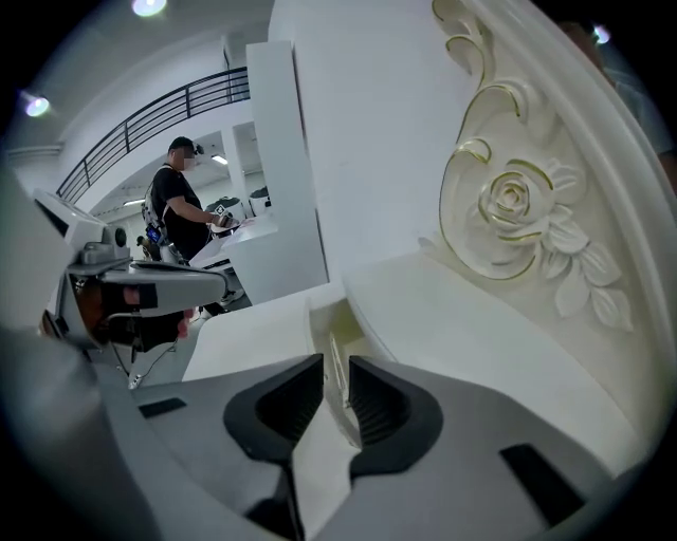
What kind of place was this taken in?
A bright indoor space with white walls, ceiling lights and a railed upper level.
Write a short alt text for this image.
Fisheye view past a gripper's jaws toward an ornate piece with a carved rose, with a person standing in the background.
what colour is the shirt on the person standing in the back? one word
Black
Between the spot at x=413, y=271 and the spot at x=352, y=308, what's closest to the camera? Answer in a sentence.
In this photo, of the spot at x=413, y=271 and the spot at x=352, y=308, the one closer to the camera is the spot at x=352, y=308.
